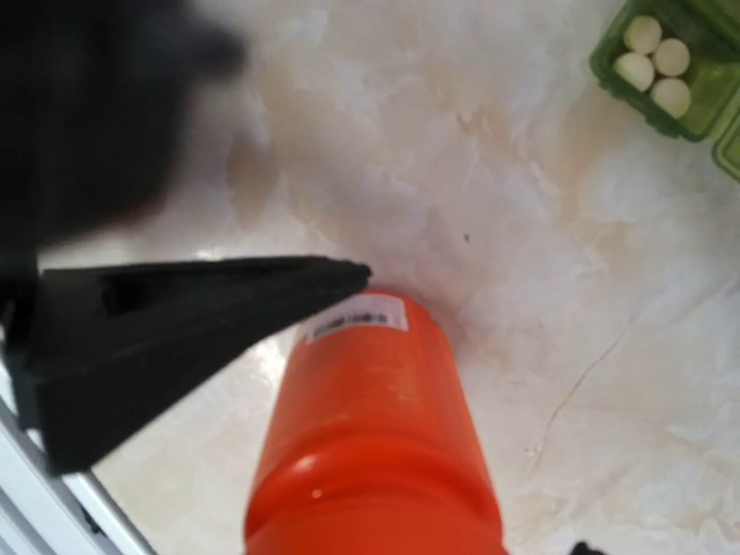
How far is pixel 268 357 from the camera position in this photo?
191 millimetres

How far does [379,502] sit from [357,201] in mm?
105

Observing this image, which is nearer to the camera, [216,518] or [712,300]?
[712,300]

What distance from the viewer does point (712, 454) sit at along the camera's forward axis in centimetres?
20.5

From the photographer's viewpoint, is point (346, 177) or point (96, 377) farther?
point (346, 177)

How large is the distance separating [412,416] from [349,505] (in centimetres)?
2.8

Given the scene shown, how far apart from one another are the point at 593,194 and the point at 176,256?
13.2cm

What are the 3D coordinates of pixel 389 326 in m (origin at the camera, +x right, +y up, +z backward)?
(0.006, -0.013, -0.154)

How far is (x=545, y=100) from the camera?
16.6 centimetres

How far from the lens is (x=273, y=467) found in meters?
0.107

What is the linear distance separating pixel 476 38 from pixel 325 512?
134 mm

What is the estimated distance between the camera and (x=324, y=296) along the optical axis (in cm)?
12.6

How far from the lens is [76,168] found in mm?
172

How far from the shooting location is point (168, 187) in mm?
174

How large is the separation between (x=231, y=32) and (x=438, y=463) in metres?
0.129

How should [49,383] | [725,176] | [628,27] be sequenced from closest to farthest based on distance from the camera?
[49,383]
[628,27]
[725,176]

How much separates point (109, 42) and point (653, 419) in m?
0.222

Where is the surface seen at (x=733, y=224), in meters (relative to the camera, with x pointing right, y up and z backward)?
(0.123, 0.018, -0.177)

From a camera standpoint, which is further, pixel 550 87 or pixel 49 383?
pixel 550 87

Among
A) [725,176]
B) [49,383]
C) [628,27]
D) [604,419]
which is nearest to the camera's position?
[49,383]

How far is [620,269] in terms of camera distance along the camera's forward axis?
182 millimetres

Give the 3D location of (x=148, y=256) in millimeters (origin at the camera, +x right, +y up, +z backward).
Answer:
(-68, 7, -181)

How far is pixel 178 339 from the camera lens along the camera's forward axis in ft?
0.330
